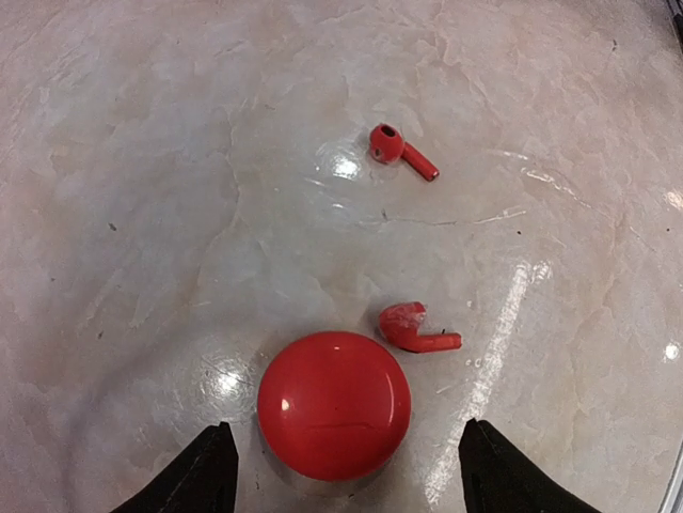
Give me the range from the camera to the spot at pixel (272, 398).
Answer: 110mm
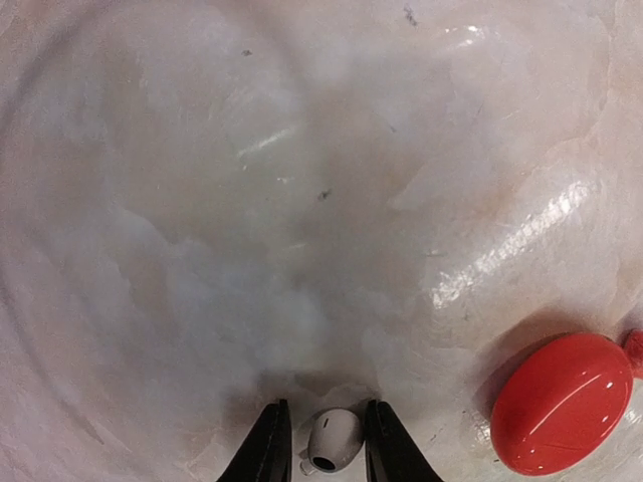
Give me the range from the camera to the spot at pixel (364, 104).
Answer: 72mm
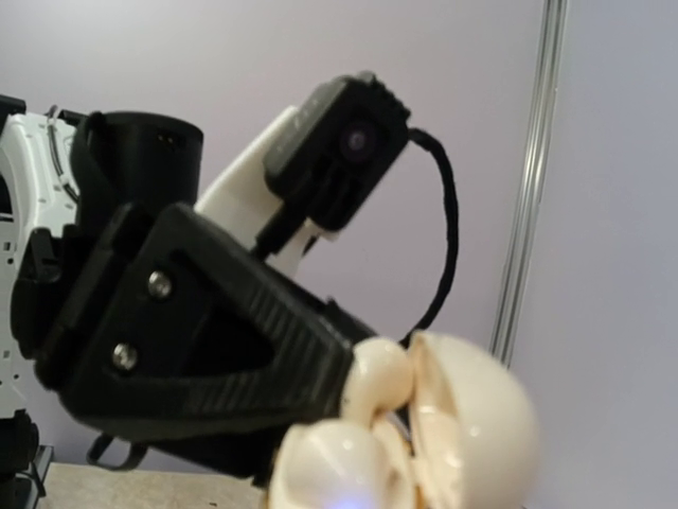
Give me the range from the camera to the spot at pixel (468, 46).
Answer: 897mm
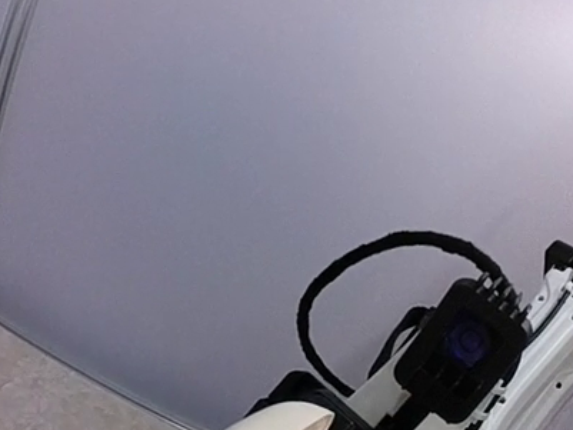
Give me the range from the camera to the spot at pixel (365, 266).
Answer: 616mm
